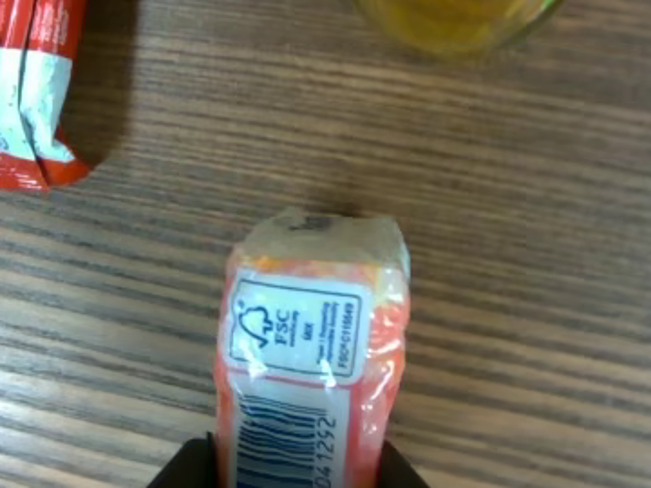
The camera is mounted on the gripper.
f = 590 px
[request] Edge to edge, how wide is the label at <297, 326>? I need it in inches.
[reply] 0.5
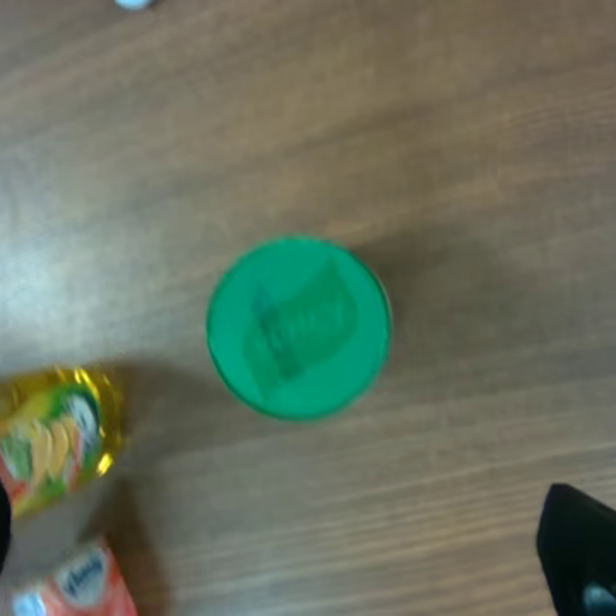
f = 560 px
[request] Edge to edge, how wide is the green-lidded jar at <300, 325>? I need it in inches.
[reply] 2.6
